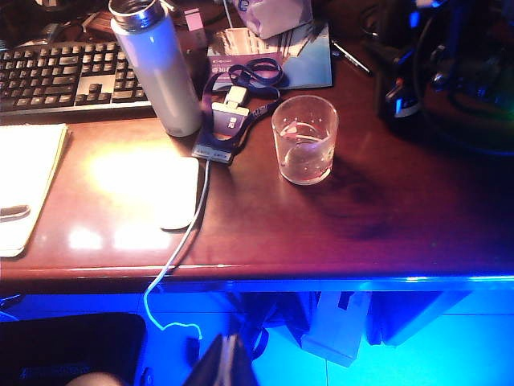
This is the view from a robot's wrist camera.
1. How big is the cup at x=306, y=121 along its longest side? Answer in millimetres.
115 millimetres
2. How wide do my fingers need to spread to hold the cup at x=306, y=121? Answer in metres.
0.071 metres
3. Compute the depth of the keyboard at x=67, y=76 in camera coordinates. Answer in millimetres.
610 millimetres
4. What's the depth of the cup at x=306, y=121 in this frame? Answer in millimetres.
471 millimetres
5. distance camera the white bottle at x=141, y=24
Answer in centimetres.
40.8 centimetres
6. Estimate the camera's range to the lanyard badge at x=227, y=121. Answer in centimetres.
55.6 centimetres
